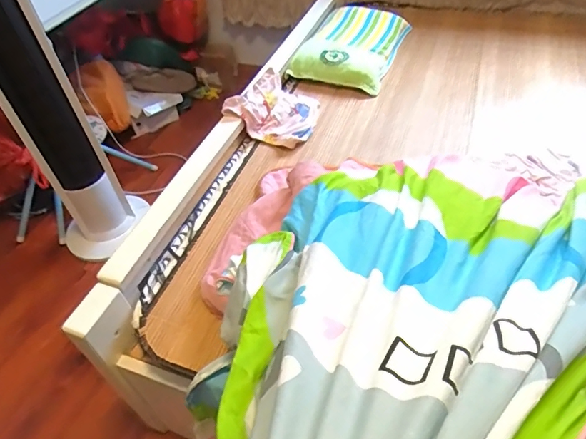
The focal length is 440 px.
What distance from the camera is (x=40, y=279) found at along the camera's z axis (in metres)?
1.368

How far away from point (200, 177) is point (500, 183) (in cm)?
59.1

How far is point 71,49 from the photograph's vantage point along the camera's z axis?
69.99 inches

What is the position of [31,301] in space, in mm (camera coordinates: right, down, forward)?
(-785, 245, 1327)

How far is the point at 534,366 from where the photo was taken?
39.3 centimetres

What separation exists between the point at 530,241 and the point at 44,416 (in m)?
1.134

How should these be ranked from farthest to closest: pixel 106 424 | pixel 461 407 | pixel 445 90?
pixel 445 90, pixel 106 424, pixel 461 407

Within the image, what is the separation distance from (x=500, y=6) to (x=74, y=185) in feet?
5.174

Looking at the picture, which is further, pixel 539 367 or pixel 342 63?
pixel 342 63

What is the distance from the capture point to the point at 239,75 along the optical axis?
1.984m

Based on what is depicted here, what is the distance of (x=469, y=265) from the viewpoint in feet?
1.928

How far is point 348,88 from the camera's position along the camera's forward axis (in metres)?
1.247

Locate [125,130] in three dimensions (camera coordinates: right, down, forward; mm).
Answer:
(-669, -356, 1769)

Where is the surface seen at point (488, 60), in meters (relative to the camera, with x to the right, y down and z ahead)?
(0.583, -0.476, 1.315)

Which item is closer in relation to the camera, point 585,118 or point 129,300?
point 129,300

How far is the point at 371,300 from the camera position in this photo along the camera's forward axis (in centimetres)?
50.9

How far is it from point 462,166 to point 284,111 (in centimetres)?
50.5

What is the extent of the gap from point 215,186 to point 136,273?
30.3 centimetres

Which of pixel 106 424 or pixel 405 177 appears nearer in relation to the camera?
pixel 405 177

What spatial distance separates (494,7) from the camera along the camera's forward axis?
5.181 feet

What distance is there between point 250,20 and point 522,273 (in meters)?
1.657

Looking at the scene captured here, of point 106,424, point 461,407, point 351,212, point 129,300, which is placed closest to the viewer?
point 461,407

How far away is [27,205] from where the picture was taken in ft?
4.929
